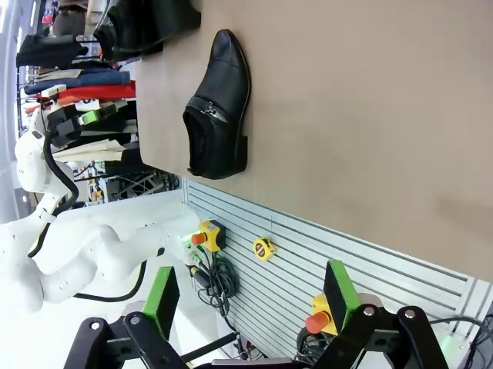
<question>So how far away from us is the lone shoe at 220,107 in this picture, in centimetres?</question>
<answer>Its depth is about 45 cm.</answer>
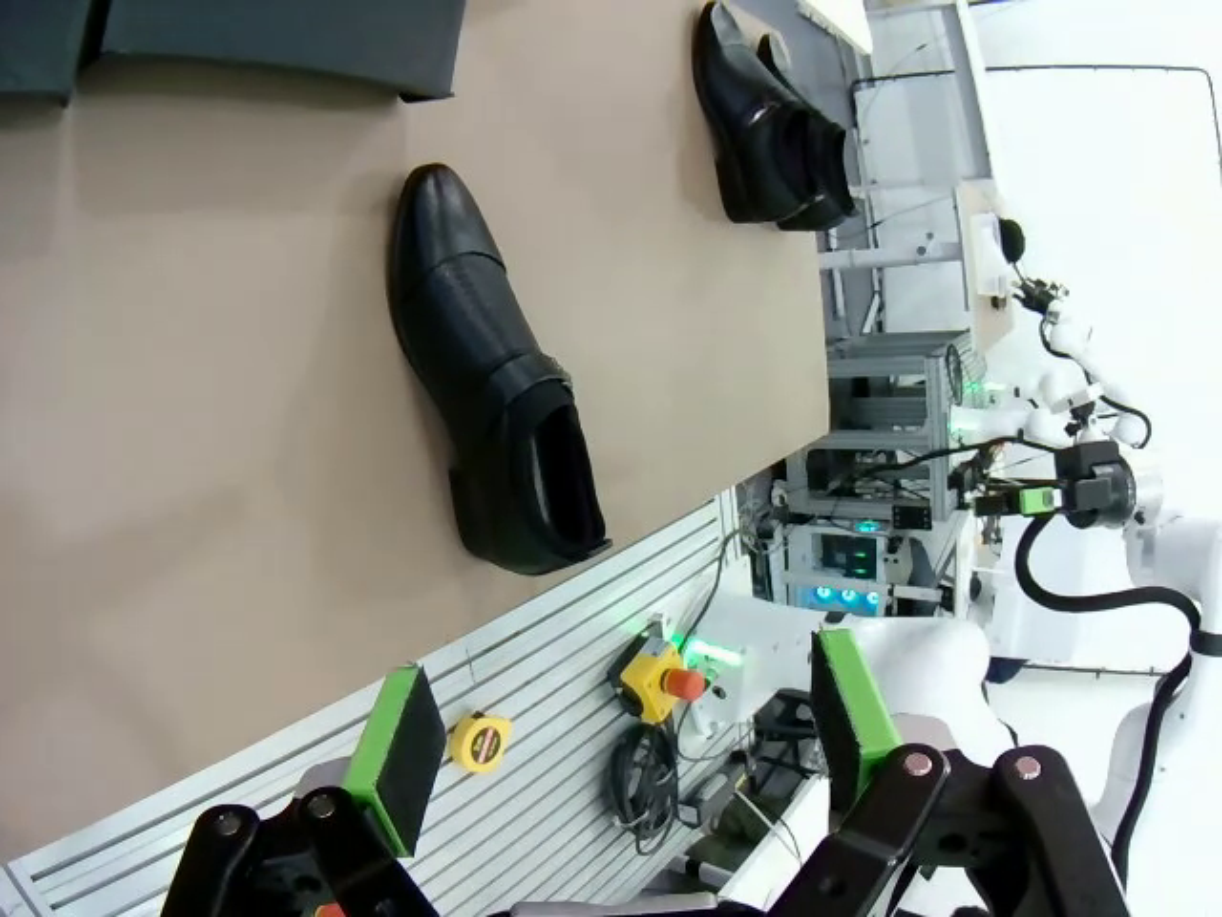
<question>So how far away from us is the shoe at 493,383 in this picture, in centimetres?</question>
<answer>Its depth is about 40 cm.</answer>
